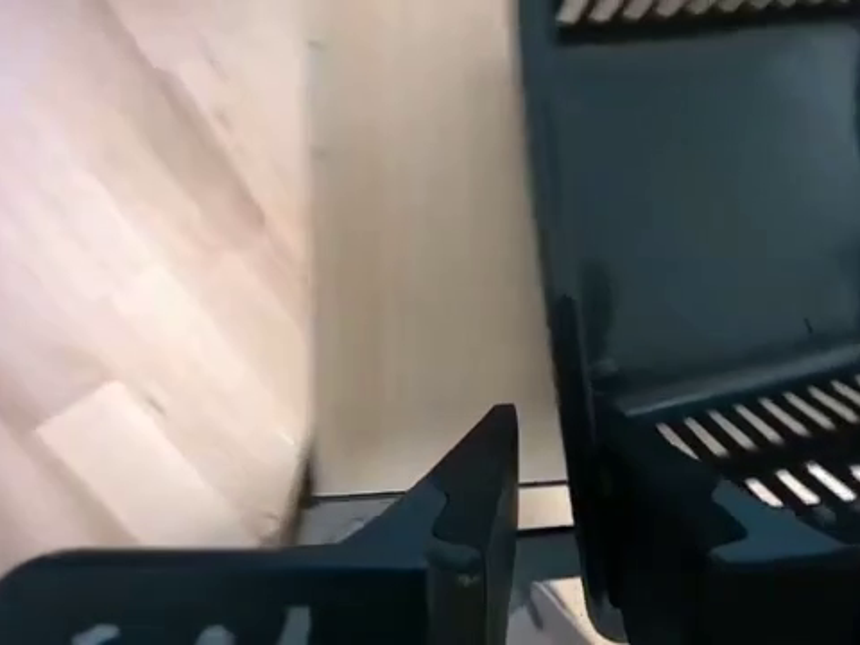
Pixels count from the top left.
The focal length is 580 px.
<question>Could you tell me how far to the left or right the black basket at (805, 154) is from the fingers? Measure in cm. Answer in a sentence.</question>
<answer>To line the gripper up with the black basket at (805, 154), it needs to move 10.4 cm to the right.</answer>
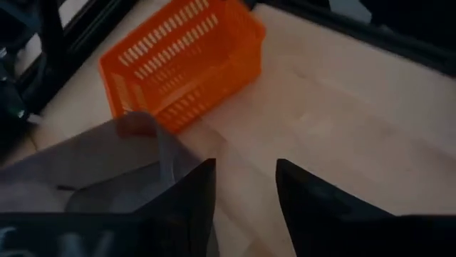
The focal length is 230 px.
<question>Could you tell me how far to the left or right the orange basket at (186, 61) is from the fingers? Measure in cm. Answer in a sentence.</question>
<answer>To line the gripper up with the orange basket at (186, 61), it needs to move 6.2 cm to the left.</answer>
